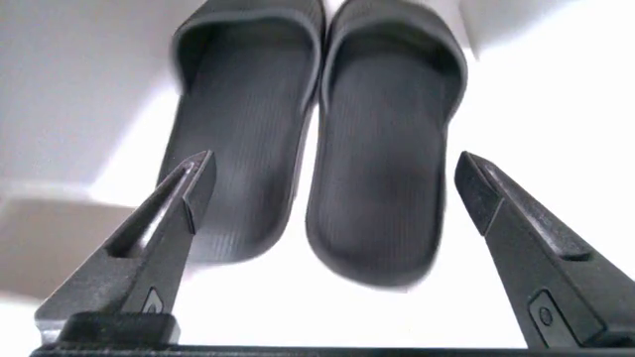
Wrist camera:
Prompt: How far into the scene is the surface at <81, 299>, counting from the camera, in m? Leave out the unit.
Response: 0.063

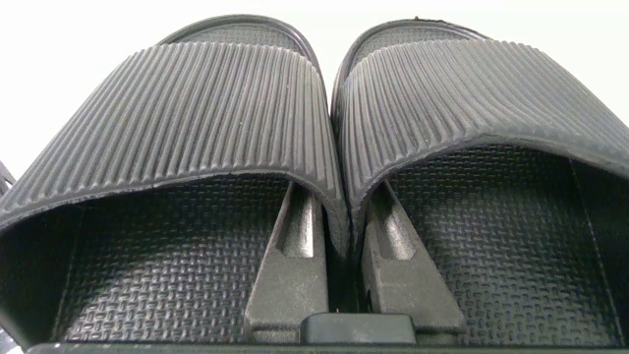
Prompt: How far into the scene is the surface at <270, 31>, counting from the camera, in m? Leave out the unit.
Response: 0.169

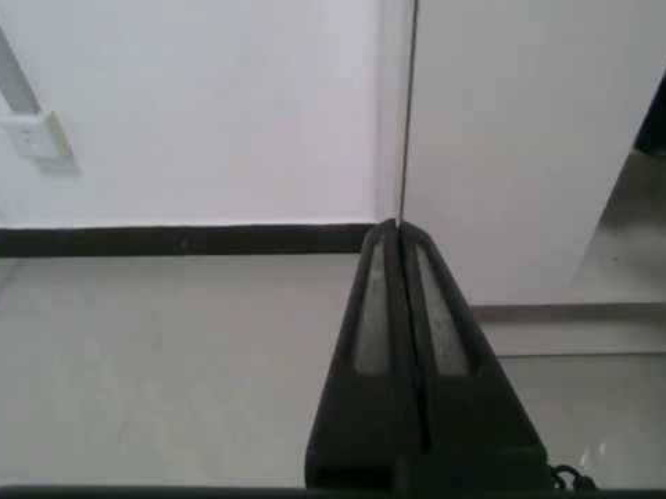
Prompt: How far into the scene is the surface at <139, 477>, counting from the camera, in m? Leave out the unit.
Response: 0.530

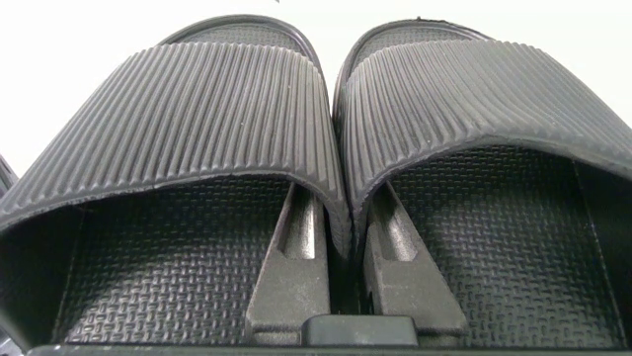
Prompt: How far into the scene is the surface at <496, 167>, counting from the camera, in m? Leave out the unit.
Response: 0.110

